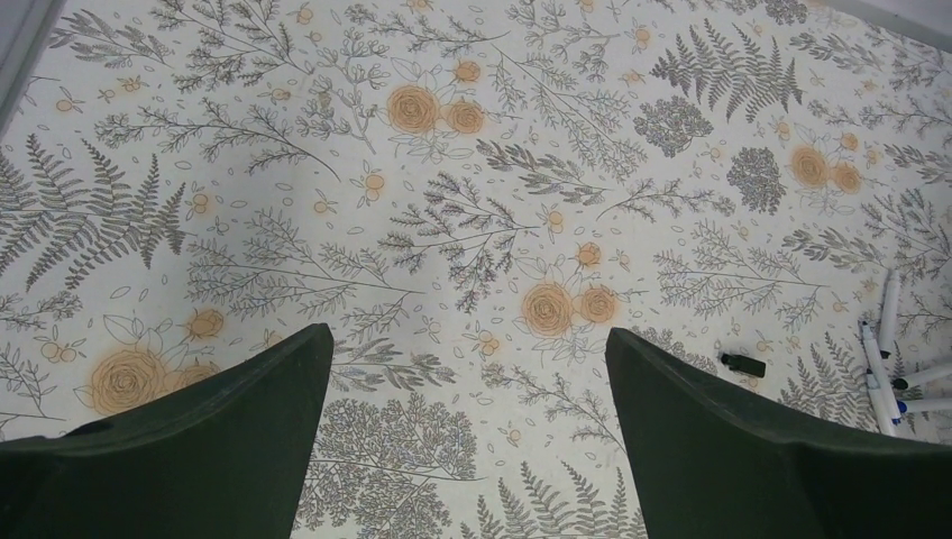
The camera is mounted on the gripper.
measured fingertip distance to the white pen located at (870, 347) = 43cm
